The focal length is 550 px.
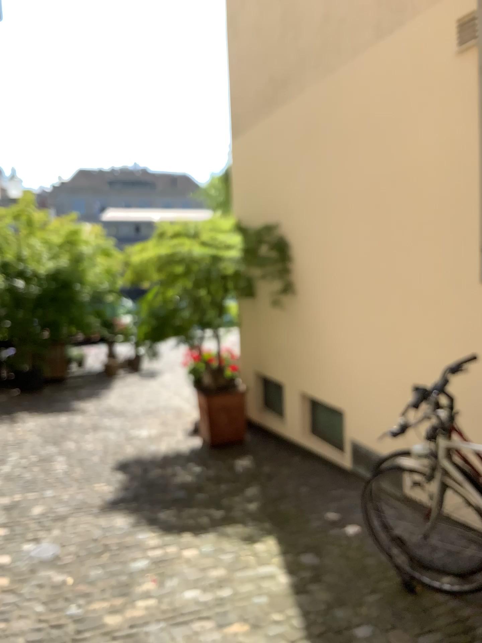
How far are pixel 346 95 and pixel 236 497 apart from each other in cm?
301

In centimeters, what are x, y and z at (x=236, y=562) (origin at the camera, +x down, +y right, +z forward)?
(133, -3, 301)

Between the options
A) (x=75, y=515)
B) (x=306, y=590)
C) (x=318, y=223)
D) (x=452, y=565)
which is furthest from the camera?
(x=318, y=223)

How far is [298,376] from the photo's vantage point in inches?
196

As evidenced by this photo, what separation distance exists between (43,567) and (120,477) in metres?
1.60

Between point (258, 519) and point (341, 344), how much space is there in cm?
145

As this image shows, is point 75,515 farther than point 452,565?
Yes

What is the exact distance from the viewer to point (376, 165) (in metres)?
3.63

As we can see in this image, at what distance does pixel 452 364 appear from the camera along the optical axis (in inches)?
122

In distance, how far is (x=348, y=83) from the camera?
387cm

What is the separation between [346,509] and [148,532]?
131cm

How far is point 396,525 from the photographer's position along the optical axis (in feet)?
10.6

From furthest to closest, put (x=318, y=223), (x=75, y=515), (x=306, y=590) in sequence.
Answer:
(x=318, y=223)
(x=75, y=515)
(x=306, y=590)

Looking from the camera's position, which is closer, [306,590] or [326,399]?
[306,590]

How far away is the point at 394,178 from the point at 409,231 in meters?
0.37

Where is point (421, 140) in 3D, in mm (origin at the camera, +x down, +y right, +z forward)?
(-1046, 1051, 3203)

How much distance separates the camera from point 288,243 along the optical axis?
490 cm

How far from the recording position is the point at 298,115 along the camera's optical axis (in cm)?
460

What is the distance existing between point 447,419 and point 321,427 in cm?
237

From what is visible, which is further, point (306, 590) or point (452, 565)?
point (306, 590)

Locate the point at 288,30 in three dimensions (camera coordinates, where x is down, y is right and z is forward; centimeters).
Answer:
(-246, 40, 466)

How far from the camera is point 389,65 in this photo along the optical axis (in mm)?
3443

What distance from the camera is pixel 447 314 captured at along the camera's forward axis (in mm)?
3102
